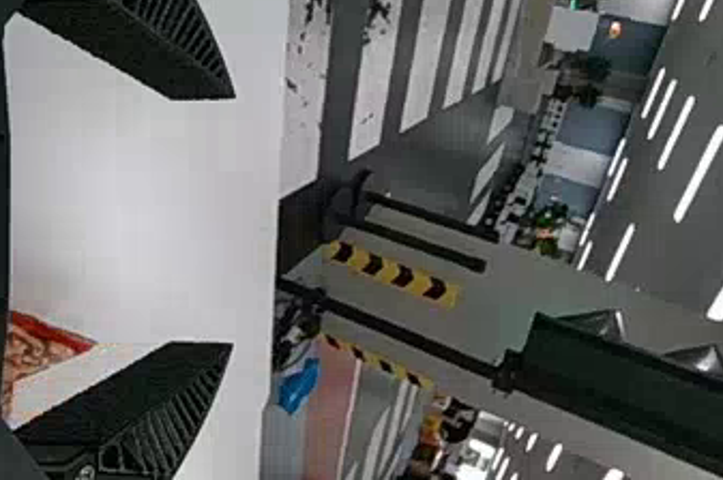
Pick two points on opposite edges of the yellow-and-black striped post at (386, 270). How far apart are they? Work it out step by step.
Physical span: about 77.5 cm
Endpoints: (327, 248), (455, 297)
Span in pixels = sqrt((455 - 327)^2 + (297 - 248)^2) = 137 px
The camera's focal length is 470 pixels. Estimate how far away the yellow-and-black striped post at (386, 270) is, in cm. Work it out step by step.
Distance from the camera = focal length * physical span / span in pixels = 470 * 77.5 / 137 = 265.9 cm
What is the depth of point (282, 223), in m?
2.157
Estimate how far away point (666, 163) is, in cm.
752.0
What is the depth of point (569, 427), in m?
2.463
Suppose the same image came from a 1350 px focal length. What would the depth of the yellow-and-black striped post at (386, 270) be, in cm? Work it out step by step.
Distance from the camera = focal length * physical span / span in pixels = 1350 * 77.5 / 137 = 763.7 cm
